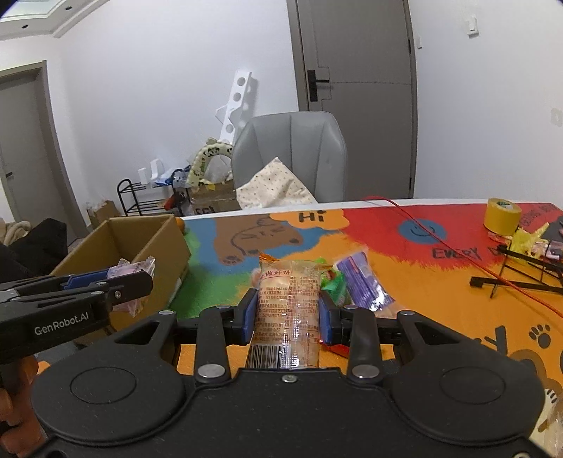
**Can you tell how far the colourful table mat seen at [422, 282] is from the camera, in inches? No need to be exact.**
~13 inches

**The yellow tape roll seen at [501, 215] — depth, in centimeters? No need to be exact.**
~38 centimeters

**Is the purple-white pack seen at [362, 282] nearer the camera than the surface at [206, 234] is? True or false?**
true

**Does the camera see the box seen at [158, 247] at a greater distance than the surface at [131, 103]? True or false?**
false

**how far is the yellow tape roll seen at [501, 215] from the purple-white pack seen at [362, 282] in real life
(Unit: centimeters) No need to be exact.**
~34 centimeters

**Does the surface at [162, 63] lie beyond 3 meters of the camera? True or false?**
false

